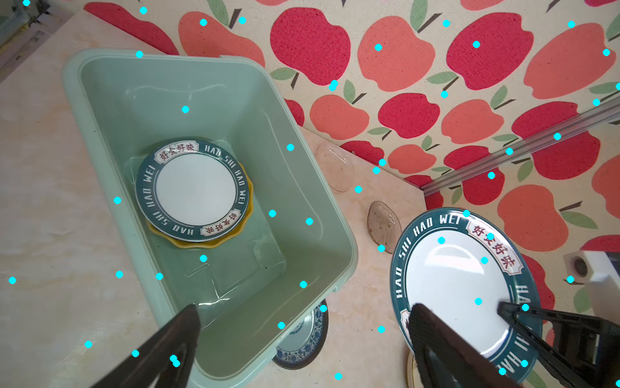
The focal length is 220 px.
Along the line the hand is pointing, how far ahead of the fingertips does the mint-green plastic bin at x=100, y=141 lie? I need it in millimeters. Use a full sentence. For the fingertips to be even with the mint-green plastic bin at x=100, y=141, the arm must advance 147 mm.
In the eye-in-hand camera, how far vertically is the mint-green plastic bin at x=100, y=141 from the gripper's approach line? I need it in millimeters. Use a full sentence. Relative to where the jaws point in the wrist view, the mint-green plastic bin at x=100, y=141 is 34 mm up.
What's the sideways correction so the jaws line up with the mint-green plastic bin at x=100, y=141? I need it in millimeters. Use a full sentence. The horizontal offset in the image from the tool tip to the mint-green plastic bin at x=100, y=141 is 194 mm to the left.
